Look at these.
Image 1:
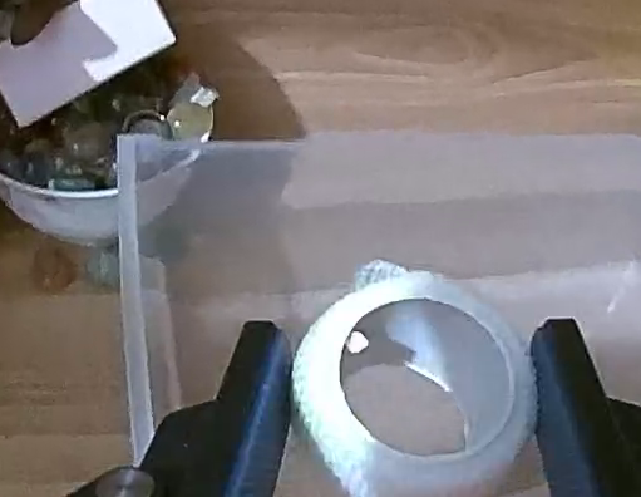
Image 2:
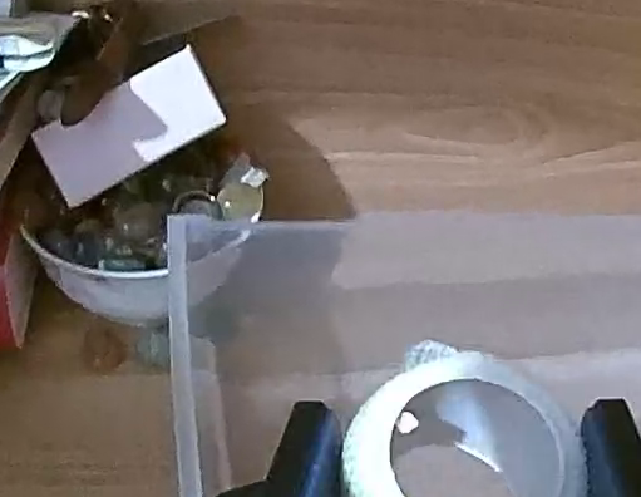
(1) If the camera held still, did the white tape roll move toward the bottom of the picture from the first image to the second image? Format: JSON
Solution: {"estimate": "yes"}
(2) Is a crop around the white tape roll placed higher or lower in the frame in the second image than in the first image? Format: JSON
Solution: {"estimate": "lower"}
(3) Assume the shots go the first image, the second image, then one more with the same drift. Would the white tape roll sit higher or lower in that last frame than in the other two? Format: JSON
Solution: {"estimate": "lower"}
